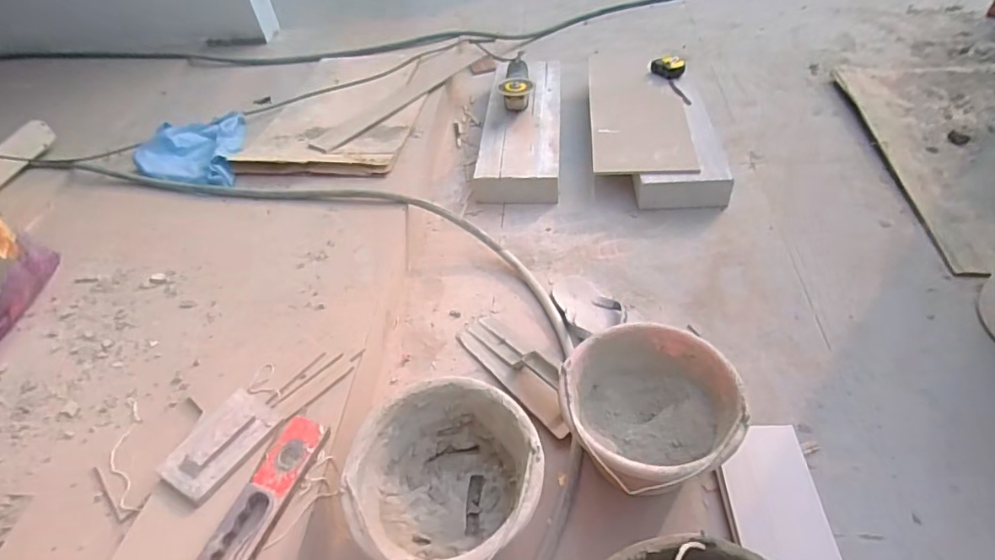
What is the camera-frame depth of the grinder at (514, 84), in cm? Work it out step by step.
Edge pixels: (509, 61), (525, 108)
Real span parallel to the image plane ≈ 13.2 cm
Span in pixels = √((525 − 509)² + (108 − 61)²) = 50 px
Focal length ≈ 550 px
Distance from the camera = focal length × real span ÷ span in pixels = 550 × 13.2 ÷ 50 = 145.2 cm
